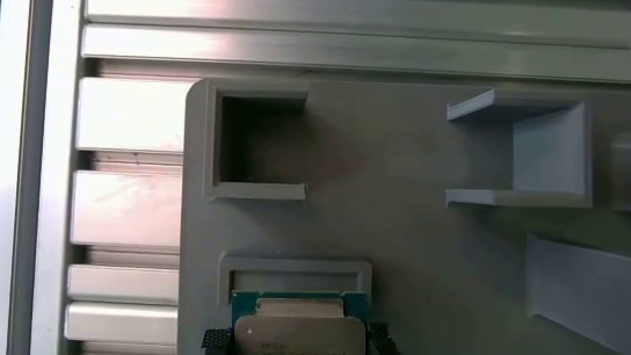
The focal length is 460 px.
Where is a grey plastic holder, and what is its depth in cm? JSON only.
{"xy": [552, 132], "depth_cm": 16.1}
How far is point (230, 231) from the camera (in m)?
0.19
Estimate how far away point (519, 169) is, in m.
0.18
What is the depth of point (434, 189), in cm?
18.7
